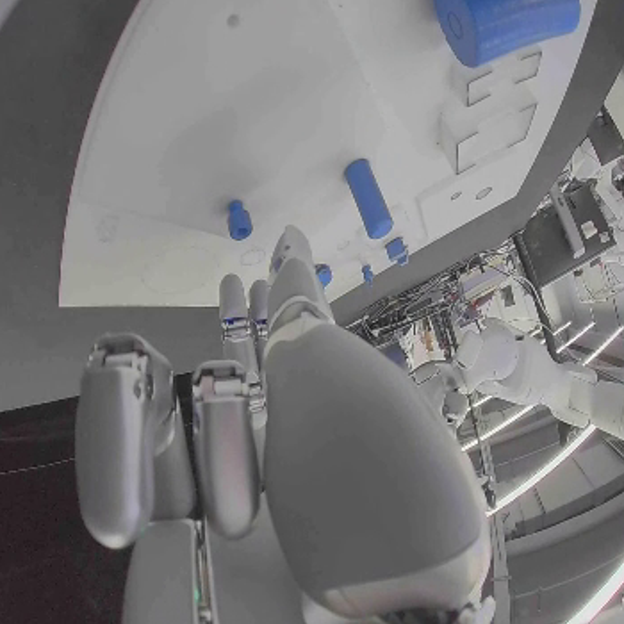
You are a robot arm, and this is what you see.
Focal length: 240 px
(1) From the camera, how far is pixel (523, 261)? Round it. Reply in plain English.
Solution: The estimated depth of pixel (523, 261) from the camera is 50 cm.
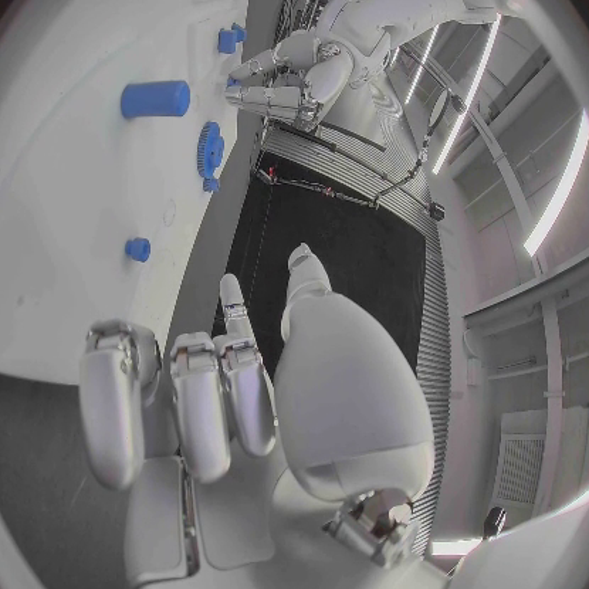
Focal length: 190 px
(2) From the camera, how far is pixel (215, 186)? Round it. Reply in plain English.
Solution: The estimated depth of pixel (215, 186) from the camera is 26 cm.
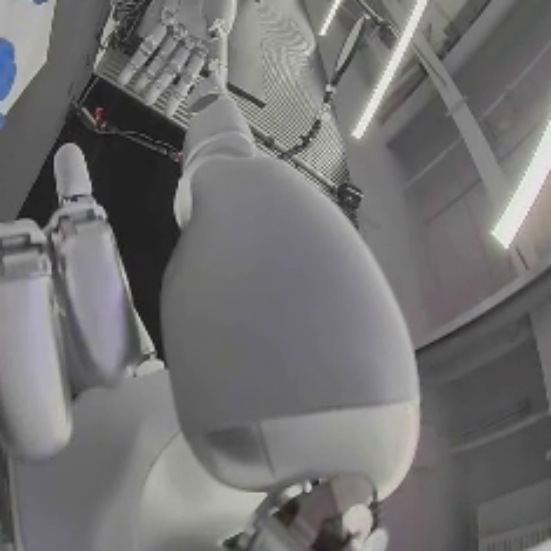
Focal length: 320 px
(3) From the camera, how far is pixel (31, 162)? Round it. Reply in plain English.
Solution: The estimated depth of pixel (31, 162) from the camera is 49 cm.
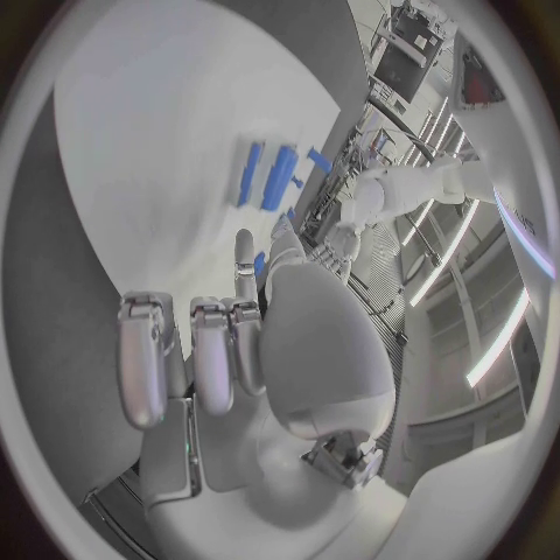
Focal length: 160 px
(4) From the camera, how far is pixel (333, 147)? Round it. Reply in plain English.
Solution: The estimated depth of pixel (333, 147) from the camera is 41 cm.
